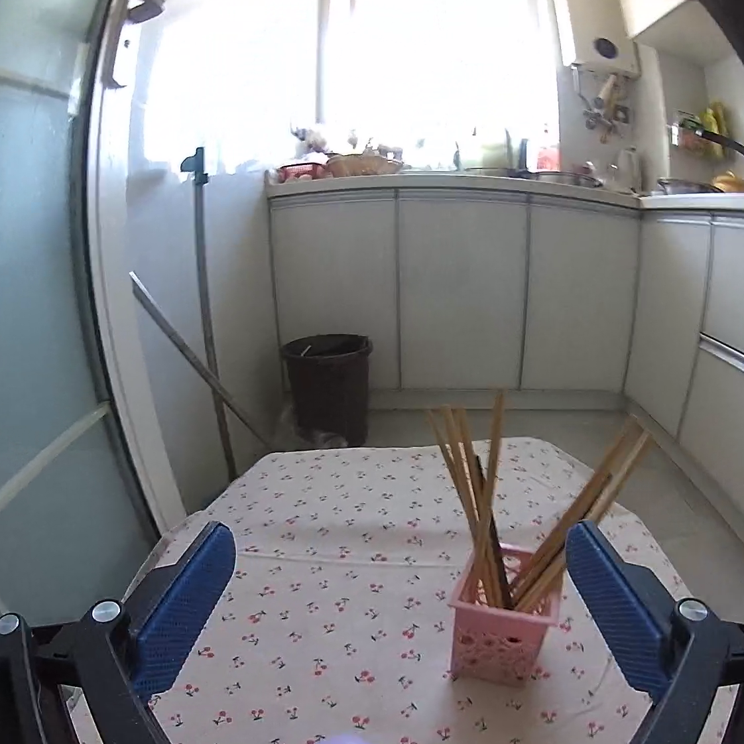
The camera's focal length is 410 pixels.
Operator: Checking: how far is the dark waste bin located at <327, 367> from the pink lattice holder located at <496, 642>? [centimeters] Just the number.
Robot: 85.8
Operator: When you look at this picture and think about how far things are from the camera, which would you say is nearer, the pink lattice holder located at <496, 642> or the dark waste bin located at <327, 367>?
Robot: pink lattice holder
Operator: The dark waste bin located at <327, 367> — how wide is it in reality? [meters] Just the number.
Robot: 0.215
